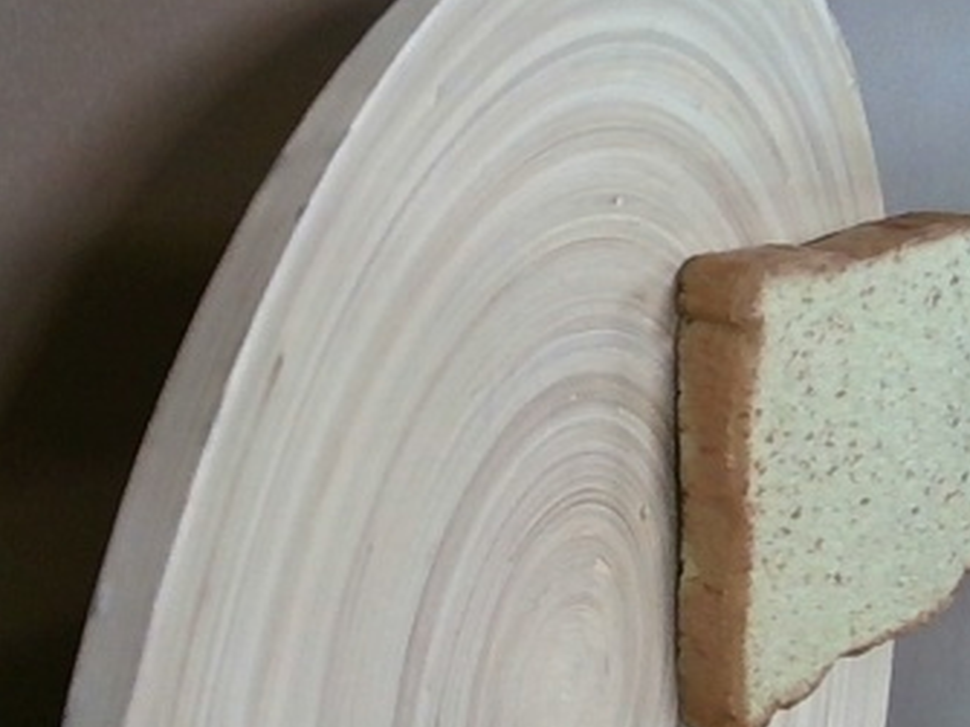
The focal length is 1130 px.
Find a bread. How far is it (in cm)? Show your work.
Location: (858, 366)
Edge pixels: (859, 227), (859, 650)
Size in the image = 650 − 227 = 423 px
Physical size ≈ 10.6 cm
Depth = focal length × physical size / size in the image = 1130 × 10.6 / 423 = 28.3 cm
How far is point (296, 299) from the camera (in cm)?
11.4
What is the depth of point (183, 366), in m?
0.105
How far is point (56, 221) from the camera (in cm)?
14.0
